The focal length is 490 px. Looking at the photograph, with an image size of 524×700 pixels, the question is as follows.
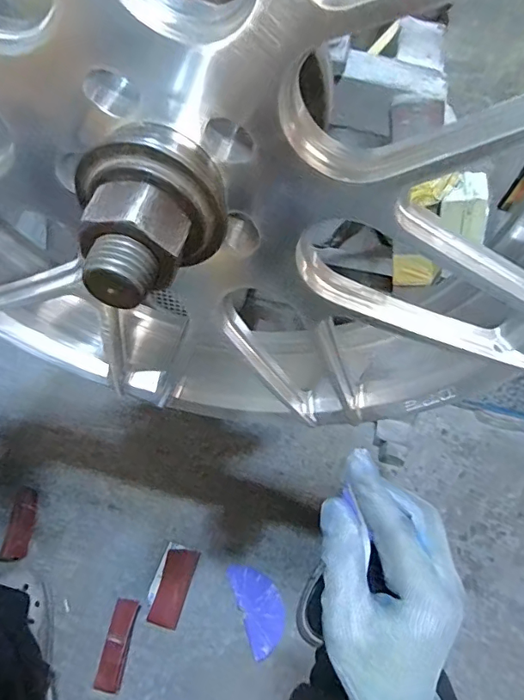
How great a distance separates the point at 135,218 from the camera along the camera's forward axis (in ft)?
0.841

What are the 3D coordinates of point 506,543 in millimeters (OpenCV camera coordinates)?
(452, 358, 890)

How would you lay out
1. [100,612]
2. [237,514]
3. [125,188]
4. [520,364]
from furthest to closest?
[237,514] → [100,612] → [520,364] → [125,188]

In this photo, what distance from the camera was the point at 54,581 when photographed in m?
0.755

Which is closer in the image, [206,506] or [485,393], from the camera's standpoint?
[206,506]

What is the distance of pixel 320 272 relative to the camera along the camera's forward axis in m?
0.334

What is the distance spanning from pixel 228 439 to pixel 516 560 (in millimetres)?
572

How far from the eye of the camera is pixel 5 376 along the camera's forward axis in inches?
35.92

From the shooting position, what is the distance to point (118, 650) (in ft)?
2.347

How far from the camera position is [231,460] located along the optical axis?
911 millimetres

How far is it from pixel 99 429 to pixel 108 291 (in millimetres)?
691

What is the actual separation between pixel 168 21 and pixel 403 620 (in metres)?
0.329

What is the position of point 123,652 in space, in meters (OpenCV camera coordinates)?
(-0.211, 0.460, 0.716)

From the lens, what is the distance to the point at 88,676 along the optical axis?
69.8 cm

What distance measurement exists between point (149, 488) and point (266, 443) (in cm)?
23.4

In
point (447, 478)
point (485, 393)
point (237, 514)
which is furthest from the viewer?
point (485, 393)

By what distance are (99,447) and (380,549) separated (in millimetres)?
700

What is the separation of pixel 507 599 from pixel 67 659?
0.739 m

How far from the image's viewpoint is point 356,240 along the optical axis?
113.7cm

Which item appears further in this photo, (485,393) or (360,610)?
(485,393)

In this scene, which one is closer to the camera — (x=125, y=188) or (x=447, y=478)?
(x=125, y=188)

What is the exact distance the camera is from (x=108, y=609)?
2.437 feet

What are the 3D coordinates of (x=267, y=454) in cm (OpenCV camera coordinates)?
(1.0, 20.0, 92.3)
